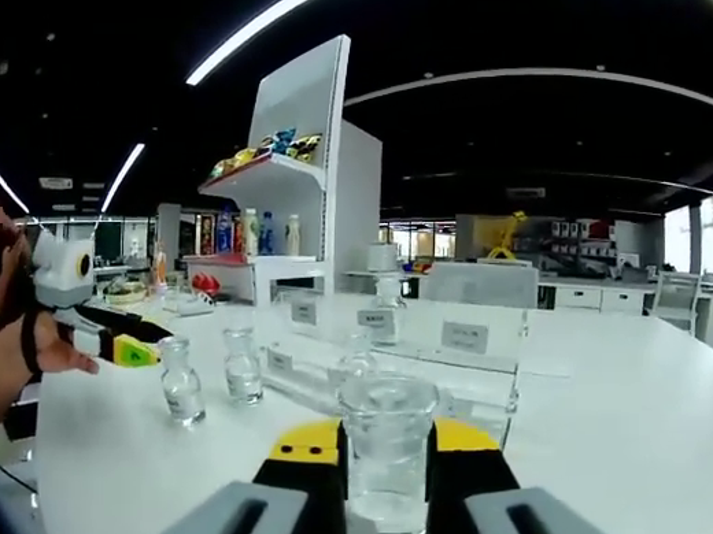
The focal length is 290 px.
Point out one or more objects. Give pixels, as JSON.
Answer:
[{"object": "clear glass reagent bottle", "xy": [388, 456]}]

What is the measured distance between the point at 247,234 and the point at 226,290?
0.770 feet

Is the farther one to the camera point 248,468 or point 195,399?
point 195,399

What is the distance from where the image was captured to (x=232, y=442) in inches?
8.85

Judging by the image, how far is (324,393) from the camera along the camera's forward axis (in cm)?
31.8

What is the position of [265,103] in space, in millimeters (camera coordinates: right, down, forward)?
(-581, -998, 1506)

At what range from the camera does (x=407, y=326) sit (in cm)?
31.8

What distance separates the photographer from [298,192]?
48.88 inches

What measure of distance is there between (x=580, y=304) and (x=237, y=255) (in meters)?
2.274

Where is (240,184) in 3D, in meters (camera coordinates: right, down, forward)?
(-0.545, -0.387, 1.236)

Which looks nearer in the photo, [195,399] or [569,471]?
[569,471]

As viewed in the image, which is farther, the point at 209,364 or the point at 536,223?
the point at 536,223

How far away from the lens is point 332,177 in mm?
1222

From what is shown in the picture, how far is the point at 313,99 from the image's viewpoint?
1.251 metres

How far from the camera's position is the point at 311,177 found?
1.145m

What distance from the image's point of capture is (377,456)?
8.7 cm

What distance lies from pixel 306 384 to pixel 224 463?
0.515 feet

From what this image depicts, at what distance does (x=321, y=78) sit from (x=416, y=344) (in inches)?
55.32
